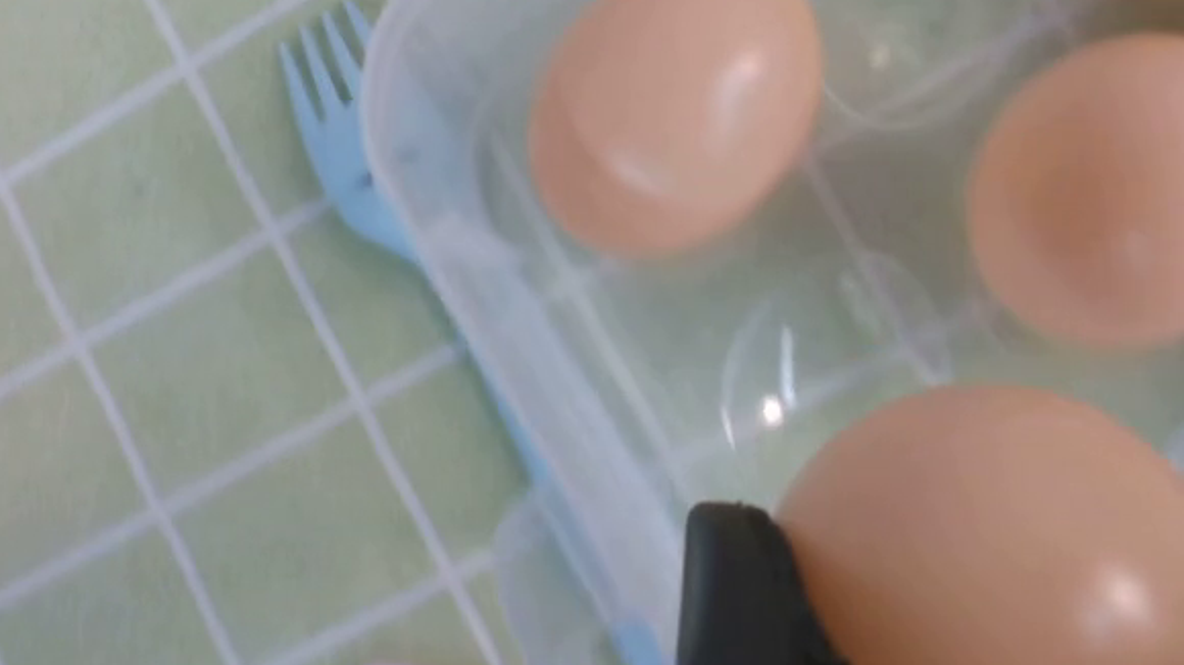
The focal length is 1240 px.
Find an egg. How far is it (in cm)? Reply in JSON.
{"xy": [678, 98], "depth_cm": 19.7}
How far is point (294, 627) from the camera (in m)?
0.256
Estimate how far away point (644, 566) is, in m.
0.234
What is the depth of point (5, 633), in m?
0.273
